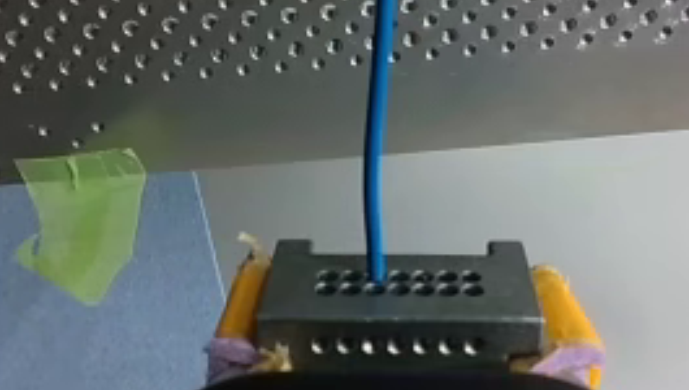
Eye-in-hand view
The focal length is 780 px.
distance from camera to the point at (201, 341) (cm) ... 62.0
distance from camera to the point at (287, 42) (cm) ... 40.5
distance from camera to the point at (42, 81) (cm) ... 42.6
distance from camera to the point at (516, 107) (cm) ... 43.1
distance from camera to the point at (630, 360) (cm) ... 75.6
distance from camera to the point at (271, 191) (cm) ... 63.5
